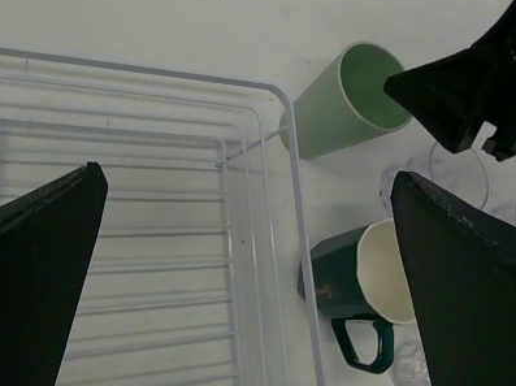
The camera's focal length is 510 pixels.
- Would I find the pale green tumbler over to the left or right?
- Right.
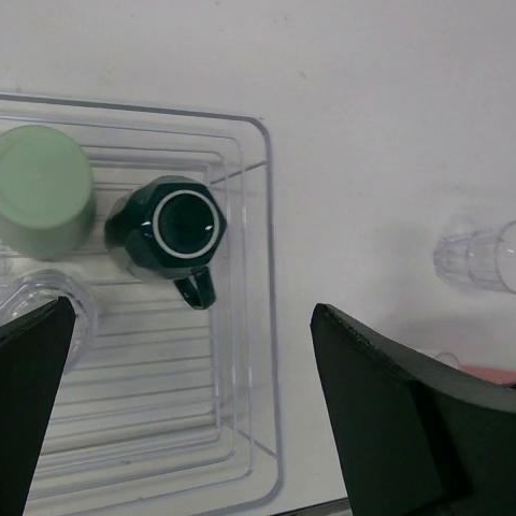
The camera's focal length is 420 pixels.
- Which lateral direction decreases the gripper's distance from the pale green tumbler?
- Left.
